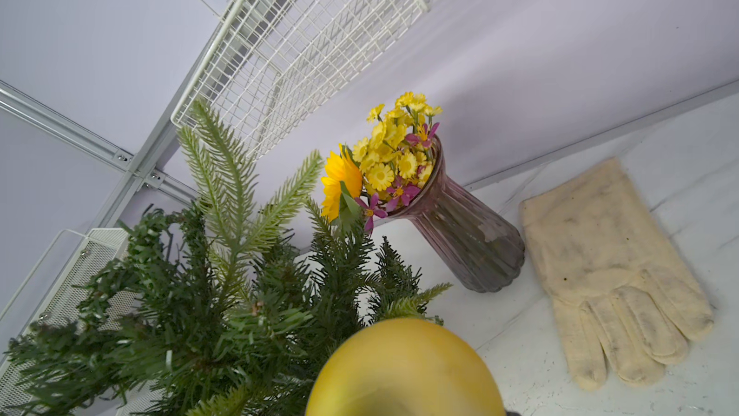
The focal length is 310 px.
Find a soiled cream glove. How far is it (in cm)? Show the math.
Location: (619, 284)
Endpoints: (564, 184), (659, 378)
Size in pixels = √((659 - 564)² + (378 - 184)²) = 216 px
Real size ≈ 23.9 cm
Depth = focal length × real size / size in pixels = 310 × 23.9 / 216 = 34.3 cm
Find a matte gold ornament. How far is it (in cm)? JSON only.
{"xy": [405, 415], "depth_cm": 7.8}
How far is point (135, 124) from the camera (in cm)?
58.7
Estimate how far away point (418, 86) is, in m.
0.448
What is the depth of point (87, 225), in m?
0.611
